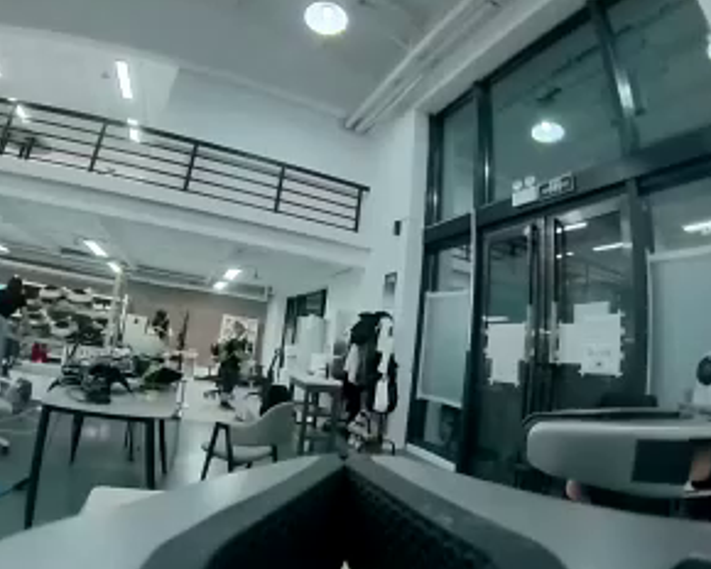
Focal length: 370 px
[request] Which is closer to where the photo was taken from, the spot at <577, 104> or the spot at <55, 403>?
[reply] The spot at <55, 403>
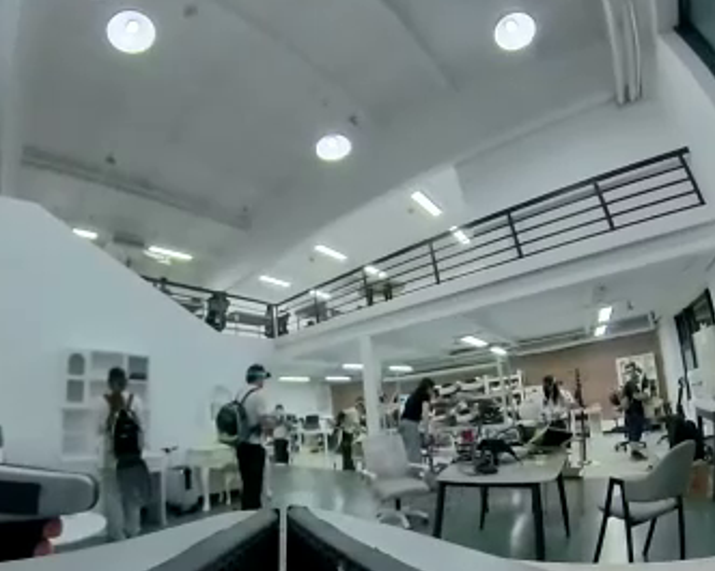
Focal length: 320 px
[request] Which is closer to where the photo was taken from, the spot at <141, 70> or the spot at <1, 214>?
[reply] The spot at <1, 214>
